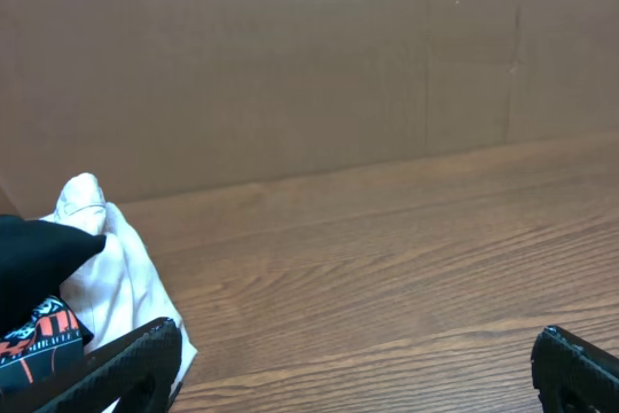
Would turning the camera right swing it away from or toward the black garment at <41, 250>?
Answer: away from
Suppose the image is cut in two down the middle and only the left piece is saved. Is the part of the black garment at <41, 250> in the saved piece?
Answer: yes
